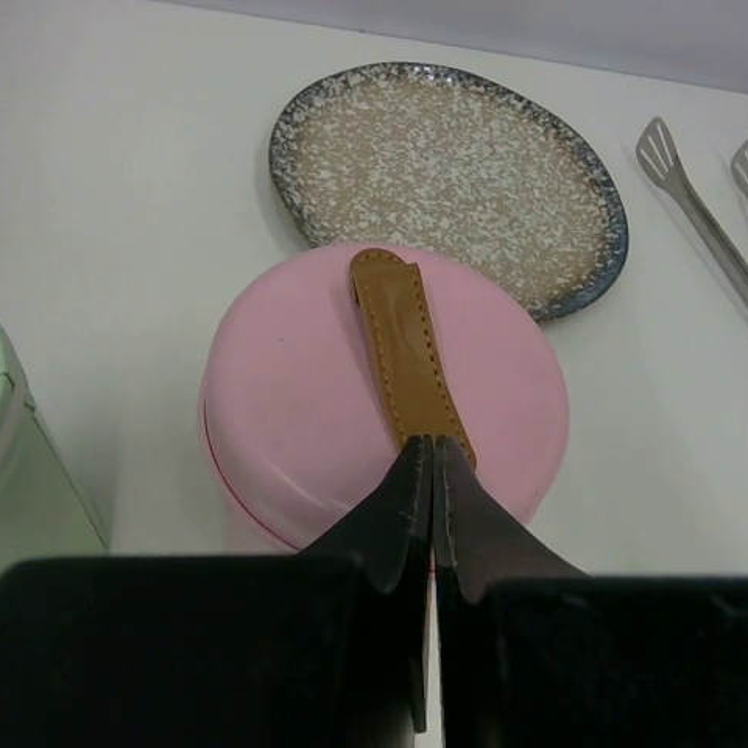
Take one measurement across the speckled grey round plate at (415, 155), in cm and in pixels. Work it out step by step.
True span ≈ 27.3 cm
Opposite edges: (278, 122), (627, 236)
Span in pixels = sqrt((627 - 278)^2 + (236 - 122)^2) = 367 px
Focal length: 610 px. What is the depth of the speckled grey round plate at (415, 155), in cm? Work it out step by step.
Distance = focal length * true span / span in pixels = 610 * 27.3 / 367 = 45.4 cm
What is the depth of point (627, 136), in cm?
58.2
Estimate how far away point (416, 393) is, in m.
0.161
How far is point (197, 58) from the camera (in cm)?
47.9
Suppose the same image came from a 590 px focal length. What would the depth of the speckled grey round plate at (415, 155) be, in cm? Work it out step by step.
Distance = focal length * true span / span in pixels = 590 * 27.3 / 367 = 43.9 cm
